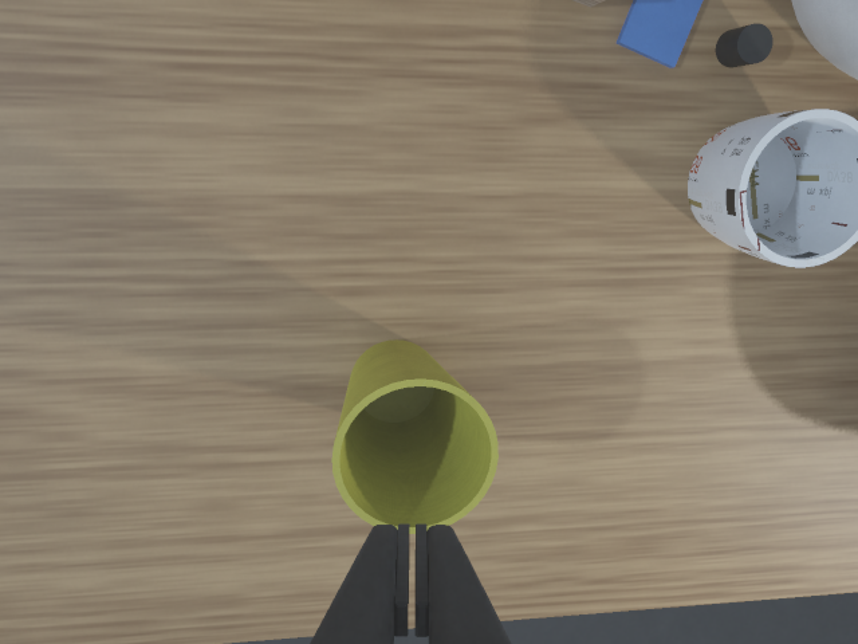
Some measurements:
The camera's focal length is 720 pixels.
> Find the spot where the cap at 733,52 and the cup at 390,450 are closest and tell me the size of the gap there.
~7.9 in
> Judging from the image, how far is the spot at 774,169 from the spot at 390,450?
~9.5 in
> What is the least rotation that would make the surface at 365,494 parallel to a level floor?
~84°
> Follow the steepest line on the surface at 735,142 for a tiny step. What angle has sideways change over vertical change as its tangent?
~3°
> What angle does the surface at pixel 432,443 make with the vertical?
~6°
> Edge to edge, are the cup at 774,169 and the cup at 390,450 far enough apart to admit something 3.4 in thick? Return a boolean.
True
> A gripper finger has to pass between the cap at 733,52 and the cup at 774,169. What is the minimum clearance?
~1.0 in
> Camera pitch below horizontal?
~74°
